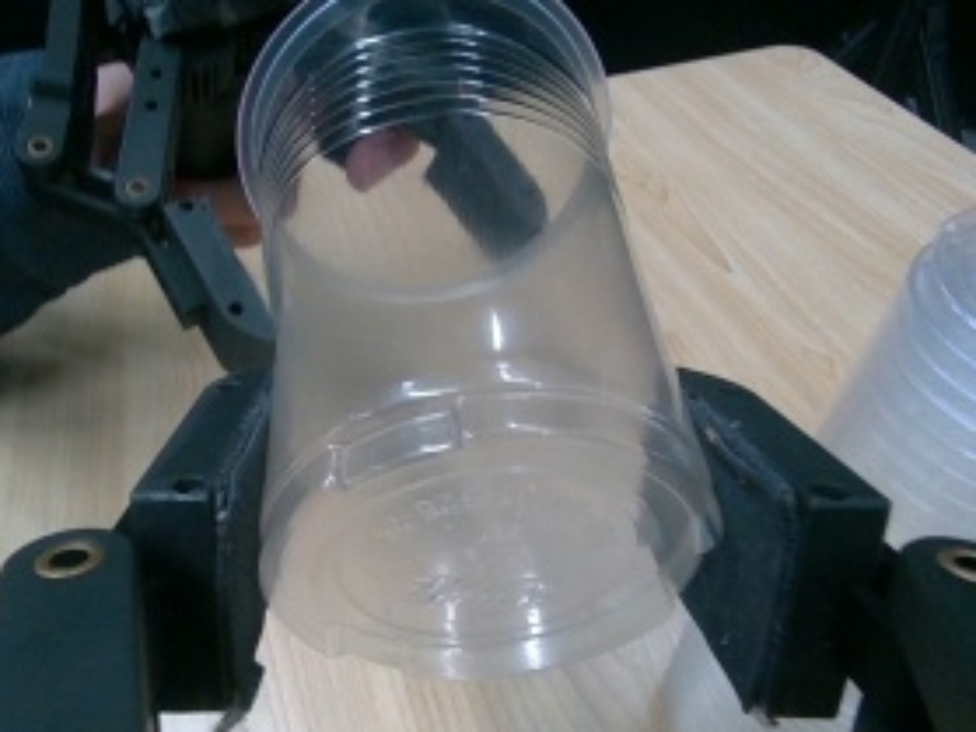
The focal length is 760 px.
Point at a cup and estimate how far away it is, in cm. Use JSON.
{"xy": [491, 513], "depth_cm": 7.5}
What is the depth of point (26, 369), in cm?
39.7
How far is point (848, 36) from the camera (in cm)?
132.9
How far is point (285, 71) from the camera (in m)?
0.11
